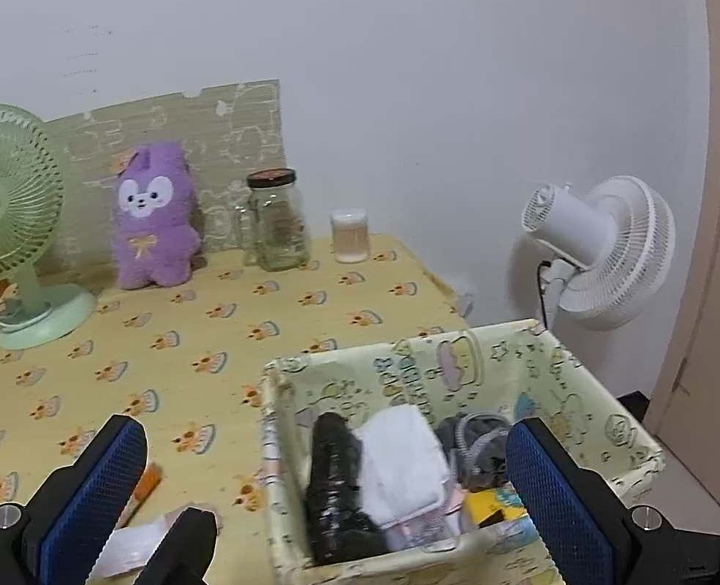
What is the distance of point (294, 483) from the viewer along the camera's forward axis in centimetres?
21.6

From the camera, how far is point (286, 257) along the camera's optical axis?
2.164 feet

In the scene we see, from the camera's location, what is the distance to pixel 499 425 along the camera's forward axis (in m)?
0.276

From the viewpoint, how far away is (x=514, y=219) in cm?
86.1

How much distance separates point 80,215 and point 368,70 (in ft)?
1.793

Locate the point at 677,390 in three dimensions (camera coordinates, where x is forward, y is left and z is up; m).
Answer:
(1.098, -0.970, -0.291)

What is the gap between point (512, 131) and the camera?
78.2 centimetres

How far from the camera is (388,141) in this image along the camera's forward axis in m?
0.740

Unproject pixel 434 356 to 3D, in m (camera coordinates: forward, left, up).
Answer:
(0.299, -0.050, -0.043)

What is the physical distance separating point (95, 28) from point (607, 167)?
1.027 m

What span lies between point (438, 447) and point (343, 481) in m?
0.064

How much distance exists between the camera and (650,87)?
800 millimetres

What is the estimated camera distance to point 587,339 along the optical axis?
1.059 meters

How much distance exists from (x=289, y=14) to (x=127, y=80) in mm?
280

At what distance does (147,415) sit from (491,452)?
0.303 metres

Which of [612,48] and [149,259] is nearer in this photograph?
[149,259]

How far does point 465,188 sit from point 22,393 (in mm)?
774

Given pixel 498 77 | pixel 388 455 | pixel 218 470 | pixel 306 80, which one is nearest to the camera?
pixel 388 455

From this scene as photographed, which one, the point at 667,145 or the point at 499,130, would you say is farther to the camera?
the point at 667,145

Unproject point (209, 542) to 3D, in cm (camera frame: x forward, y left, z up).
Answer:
(9.9, 3.8, -6.5)

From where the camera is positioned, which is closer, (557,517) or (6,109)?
(557,517)

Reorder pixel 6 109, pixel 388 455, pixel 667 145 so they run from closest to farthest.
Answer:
pixel 388 455 < pixel 6 109 < pixel 667 145

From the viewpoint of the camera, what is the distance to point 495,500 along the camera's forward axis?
0.242 metres
